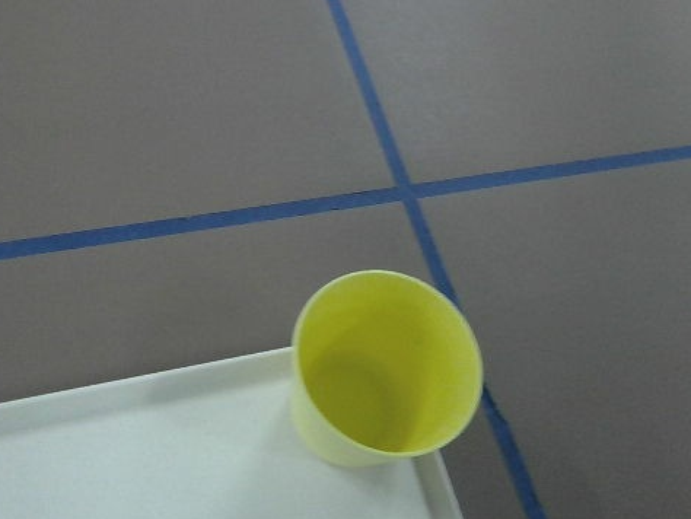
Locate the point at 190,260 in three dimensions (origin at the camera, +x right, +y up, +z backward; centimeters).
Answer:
(-8.3, 0.0, -35.9)

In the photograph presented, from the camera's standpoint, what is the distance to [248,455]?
12.47 inches

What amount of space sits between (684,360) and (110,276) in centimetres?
31.3

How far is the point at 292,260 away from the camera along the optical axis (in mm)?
369

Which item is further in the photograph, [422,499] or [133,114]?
[133,114]

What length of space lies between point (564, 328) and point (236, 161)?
20.7 cm

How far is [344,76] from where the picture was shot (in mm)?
434

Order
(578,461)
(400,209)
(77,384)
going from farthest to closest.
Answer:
(400,209), (578,461), (77,384)

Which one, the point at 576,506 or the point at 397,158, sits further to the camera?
the point at 397,158

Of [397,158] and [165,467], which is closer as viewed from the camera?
[165,467]

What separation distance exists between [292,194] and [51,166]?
13.4 cm

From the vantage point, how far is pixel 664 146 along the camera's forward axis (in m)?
0.448

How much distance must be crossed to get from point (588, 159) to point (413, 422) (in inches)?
8.56

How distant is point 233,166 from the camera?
390 mm

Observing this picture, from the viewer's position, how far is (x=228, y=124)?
40.3cm

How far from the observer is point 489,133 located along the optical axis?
431 mm

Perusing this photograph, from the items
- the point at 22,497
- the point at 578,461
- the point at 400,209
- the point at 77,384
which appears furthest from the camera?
the point at 400,209

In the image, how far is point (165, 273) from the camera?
35.4 centimetres

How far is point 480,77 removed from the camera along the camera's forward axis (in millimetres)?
451

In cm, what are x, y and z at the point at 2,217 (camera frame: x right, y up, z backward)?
(-18.1, 2.2, -35.4)

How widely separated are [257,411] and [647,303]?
229 mm

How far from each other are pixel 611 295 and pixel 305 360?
0.611 feet

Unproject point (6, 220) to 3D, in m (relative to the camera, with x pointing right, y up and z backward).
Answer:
(-0.179, 0.020, -0.353)
